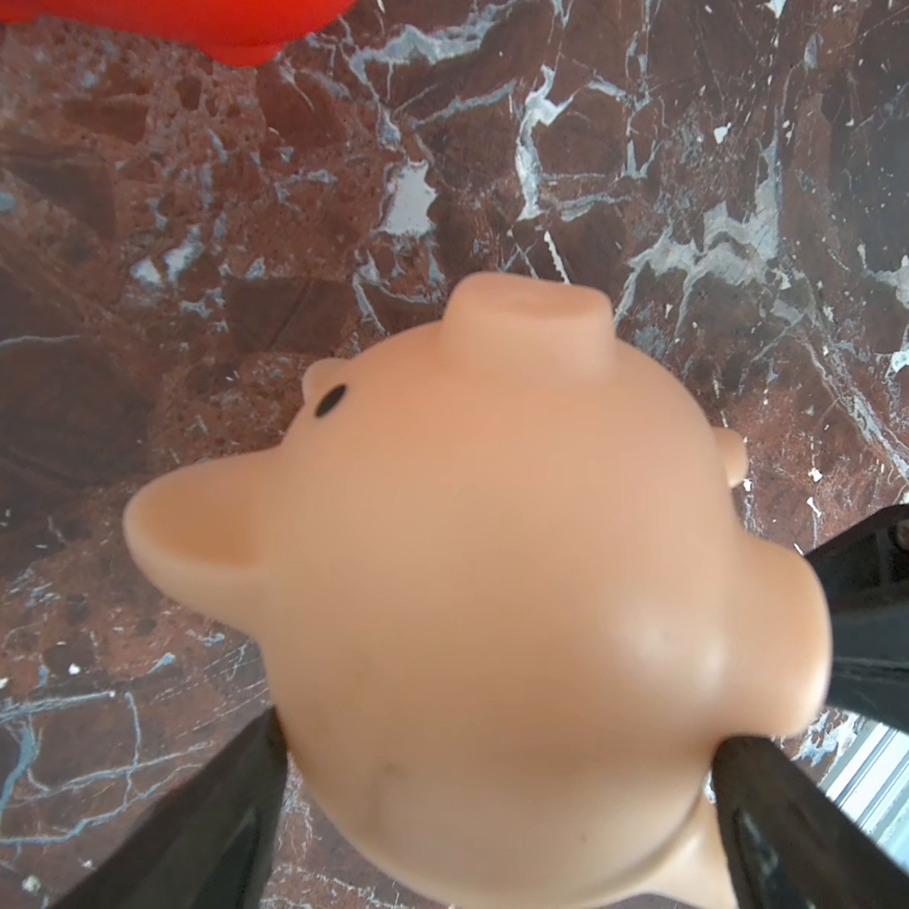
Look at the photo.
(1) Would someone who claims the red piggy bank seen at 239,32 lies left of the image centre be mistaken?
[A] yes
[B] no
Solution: B
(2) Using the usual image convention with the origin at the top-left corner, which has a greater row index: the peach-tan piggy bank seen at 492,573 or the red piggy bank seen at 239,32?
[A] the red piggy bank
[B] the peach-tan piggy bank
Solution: B
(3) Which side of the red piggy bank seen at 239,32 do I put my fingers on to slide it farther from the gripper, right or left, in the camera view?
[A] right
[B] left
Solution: A
